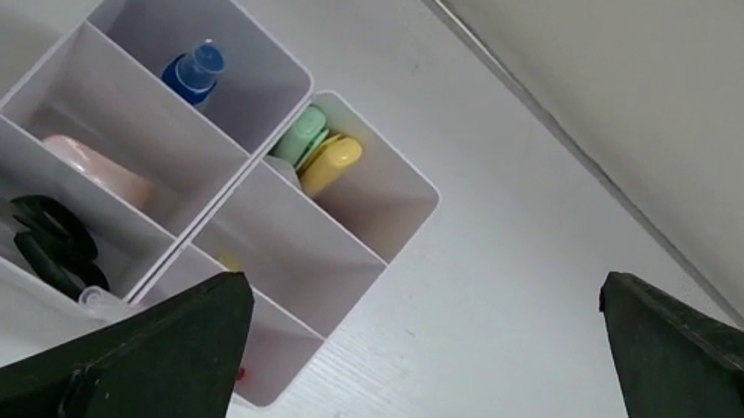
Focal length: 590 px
Considering only straight-line distance, is the green highlighter near (305, 129) more than 8.4 cm from the gripper's fingertips? Yes or no? Answer: yes
Seen in this image, does the gripper lie left or right of the blue-capped bottle? Answer: right
Would the gripper be moving toward the yellow highlighter near (340, 151) if it shifted to the right? Yes or no? Answer: no
